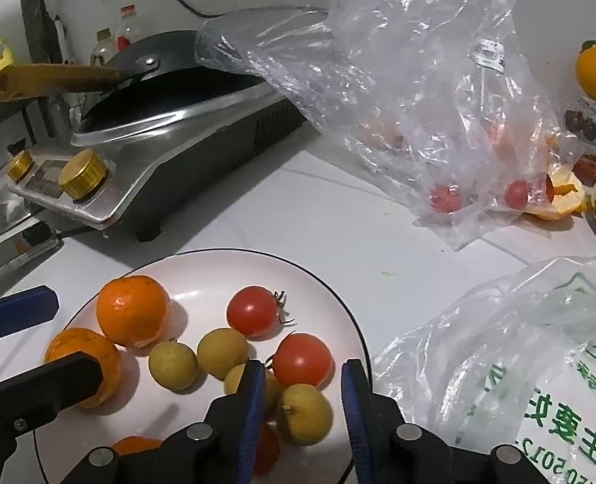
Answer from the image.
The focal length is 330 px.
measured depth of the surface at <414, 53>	0.23m
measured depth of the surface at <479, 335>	0.14m
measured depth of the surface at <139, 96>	0.34m
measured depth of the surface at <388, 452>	0.07m
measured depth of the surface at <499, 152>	0.24m
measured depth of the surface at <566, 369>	0.14m
